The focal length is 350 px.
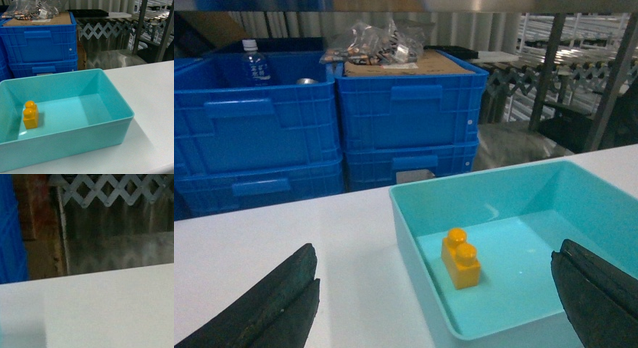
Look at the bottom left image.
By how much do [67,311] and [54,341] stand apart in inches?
3.43

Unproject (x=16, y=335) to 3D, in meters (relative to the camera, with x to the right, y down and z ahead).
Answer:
(-0.108, 0.118, 0.561)

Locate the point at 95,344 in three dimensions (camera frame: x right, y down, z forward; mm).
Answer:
(11, 128, 529)

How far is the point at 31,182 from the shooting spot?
3.919ft

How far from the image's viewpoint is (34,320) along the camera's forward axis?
595 mm

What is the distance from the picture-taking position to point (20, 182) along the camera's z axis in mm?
1139

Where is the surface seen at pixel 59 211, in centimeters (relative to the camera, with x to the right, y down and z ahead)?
(-11.3, -21.2, 160.8)

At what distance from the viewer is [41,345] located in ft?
1.76

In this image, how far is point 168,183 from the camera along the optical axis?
170.0 cm

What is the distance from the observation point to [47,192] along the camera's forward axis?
1430 mm

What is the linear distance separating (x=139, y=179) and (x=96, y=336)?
4.098 feet

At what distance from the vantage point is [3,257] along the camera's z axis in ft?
2.88

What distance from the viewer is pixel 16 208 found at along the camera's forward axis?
1.07 m

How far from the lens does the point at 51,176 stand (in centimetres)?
160.4
